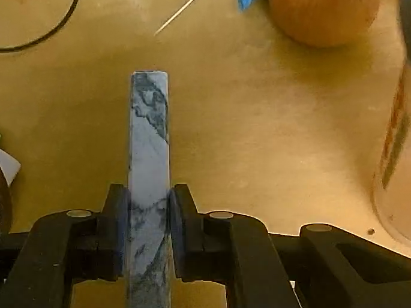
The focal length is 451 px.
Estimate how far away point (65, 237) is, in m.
0.085
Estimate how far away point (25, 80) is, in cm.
36.7
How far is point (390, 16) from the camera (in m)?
0.289
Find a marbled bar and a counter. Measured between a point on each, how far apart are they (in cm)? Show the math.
Marbled bar: at (150, 150), depth ~ 12.9 cm
Counter: at (249, 102), depth ~ 29.2 cm
Gap across the image ~ 6.7 cm
Depth gap = 29.2 - 12.9 = 16.3 cm
Total distance = sqrt(gap across the image**2 + depth gap**2) = sqrt(6.7**2 + 16.3**2) = 17.6 cm
